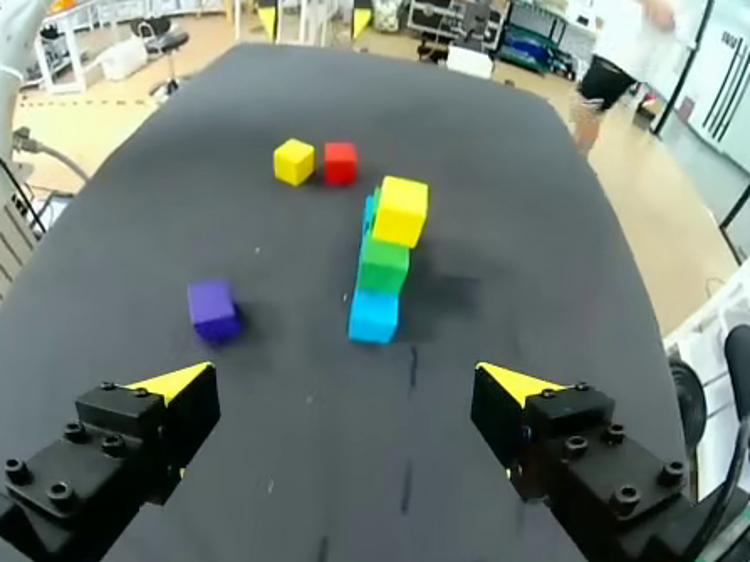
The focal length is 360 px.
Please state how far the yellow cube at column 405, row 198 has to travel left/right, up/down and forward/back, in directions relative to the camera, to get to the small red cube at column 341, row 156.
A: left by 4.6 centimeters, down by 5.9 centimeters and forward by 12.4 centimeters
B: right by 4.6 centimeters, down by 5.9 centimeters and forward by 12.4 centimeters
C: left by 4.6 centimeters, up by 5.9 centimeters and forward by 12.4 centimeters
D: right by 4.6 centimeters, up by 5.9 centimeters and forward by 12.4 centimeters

C: left by 4.6 centimeters, up by 5.9 centimeters and forward by 12.4 centimeters

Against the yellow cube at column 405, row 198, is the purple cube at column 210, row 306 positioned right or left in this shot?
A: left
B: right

A: left

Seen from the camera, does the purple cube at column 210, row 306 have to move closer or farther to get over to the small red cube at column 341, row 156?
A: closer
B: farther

B: farther

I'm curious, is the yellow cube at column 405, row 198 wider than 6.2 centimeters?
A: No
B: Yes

A: No

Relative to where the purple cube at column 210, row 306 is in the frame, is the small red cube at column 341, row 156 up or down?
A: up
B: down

A: up

